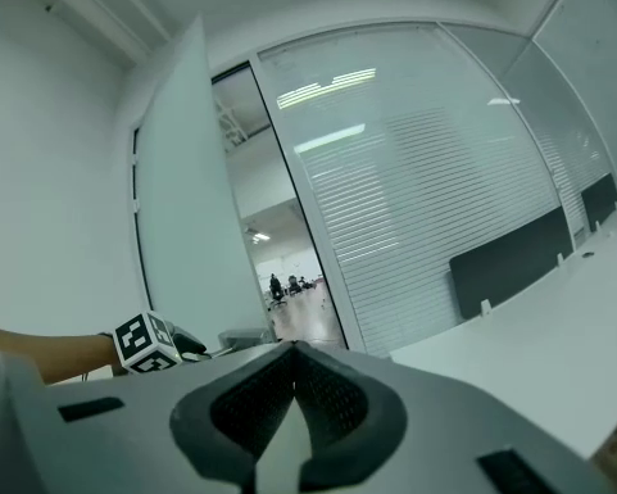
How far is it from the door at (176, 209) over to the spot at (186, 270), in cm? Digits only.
30.0
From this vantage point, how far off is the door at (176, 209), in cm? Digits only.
80.9
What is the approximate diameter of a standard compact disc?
About 12 centimetres
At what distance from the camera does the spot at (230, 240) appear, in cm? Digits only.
76.4
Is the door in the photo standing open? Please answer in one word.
Yes
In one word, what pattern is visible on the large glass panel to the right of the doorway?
Striped
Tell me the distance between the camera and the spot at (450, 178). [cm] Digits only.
66.3
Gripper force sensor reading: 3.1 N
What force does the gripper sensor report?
The gripper sensor reports a force of 3.1 N.
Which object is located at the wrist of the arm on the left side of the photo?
A white cube with black markings
